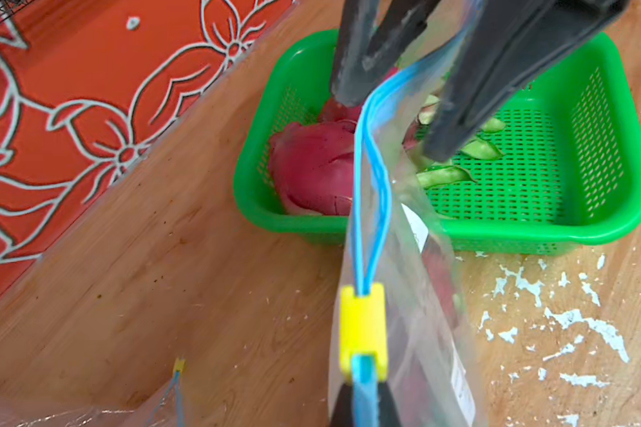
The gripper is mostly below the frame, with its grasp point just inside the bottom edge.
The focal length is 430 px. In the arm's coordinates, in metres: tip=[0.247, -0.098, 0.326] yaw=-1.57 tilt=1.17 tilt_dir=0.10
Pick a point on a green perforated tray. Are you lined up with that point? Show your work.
Green perforated tray: pixel (565, 192)
Going straight down, the gripper lands at: (360, 402)
Offset right in the image ≈ 0.152 m
Offset up in the image ≈ 0.243 m
Image right, in the arm's axes = (cos(yaw), sin(yaw)) = (cos(-1.57), sin(-1.57)) = (0.001, -1.000)
Image up, in the arm's axes = (-sin(yaw), cos(yaw)) = (1.000, 0.001)
Move = offset right · image right + offset up · image up = 0.152 · (0.001, -1.000) + 0.243 · (1.000, 0.001) = (0.243, -0.152) m
Target = tip + move = (0.247, -0.098) + (0.243, -0.152) = (0.490, -0.250) m
Length of the move = √(0.243² + (-0.152)²) = 0.287 m
Lined up (within 0.02 m)? 0.287 ≥ 0.02, so no
